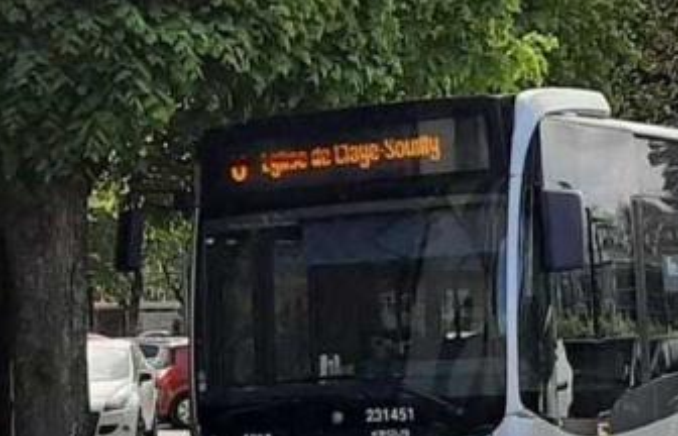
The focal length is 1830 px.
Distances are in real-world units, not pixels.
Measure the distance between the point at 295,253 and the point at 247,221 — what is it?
17.3 inches

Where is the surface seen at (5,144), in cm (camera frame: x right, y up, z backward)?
(-217, 48, -1204)

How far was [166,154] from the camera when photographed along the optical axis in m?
16.1

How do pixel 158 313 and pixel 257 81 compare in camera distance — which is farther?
pixel 158 313

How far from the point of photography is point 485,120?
39.7 ft

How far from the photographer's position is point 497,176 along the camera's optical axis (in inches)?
473

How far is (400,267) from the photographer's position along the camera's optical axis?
1217 centimetres

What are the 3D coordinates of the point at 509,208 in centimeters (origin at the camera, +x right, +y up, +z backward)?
(112, 6, -1195)

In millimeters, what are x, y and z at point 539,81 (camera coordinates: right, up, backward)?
(1881, 1277, -17057)

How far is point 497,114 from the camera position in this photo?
39.6 ft

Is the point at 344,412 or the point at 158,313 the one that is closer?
the point at 344,412

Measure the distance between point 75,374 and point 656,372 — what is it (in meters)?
4.20

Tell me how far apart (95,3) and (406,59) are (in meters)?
3.49

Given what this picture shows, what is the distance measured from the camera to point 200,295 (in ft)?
42.7

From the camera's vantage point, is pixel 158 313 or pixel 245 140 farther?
pixel 158 313

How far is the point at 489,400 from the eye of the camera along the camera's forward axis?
38.8 ft

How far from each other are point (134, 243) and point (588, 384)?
3.43 m

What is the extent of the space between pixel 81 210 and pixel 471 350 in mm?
3257

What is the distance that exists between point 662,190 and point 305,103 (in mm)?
2763

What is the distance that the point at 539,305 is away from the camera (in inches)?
470

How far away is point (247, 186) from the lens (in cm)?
1280
